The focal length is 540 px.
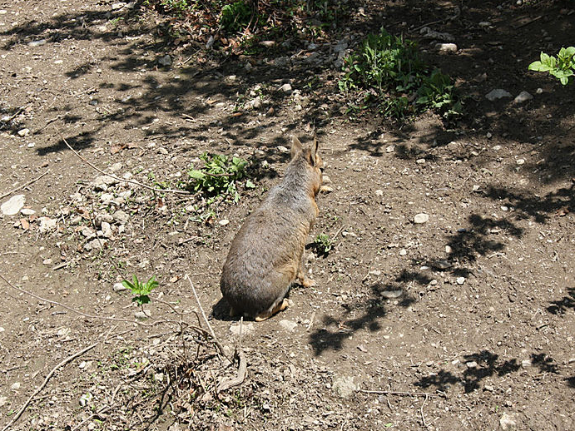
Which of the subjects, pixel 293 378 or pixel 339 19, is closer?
pixel 293 378

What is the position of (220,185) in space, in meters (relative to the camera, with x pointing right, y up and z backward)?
(-0.75, 0.34, -5.96)

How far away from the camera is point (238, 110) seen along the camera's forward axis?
706 centimetres

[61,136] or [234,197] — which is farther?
[61,136]

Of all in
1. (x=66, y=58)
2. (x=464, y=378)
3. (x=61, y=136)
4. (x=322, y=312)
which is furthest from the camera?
(x=66, y=58)

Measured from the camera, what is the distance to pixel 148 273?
215 inches

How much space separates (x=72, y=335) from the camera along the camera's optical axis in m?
4.88

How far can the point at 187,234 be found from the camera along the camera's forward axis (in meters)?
5.72

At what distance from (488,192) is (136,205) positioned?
3731mm

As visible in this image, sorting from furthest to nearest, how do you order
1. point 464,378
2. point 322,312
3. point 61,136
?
1. point 61,136
2. point 322,312
3. point 464,378

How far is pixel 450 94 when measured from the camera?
20.7ft

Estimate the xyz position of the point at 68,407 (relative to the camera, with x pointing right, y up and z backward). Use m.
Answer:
(-1.79, -1.57, -4.34)

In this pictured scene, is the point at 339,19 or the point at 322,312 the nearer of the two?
the point at 322,312

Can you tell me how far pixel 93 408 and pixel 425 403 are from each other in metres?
2.59

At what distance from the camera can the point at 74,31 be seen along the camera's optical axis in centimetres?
884

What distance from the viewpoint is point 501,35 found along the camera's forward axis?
7.12 meters

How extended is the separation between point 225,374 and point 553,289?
2.78 meters

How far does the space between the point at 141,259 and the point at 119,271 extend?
252 millimetres

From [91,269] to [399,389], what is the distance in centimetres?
330

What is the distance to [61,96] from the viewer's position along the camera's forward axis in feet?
25.1

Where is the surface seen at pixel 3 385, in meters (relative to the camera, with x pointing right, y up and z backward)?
(-2.46, -1.48, -4.60)

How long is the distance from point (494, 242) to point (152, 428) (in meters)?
3.37

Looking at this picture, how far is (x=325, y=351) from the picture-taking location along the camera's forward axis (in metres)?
4.50
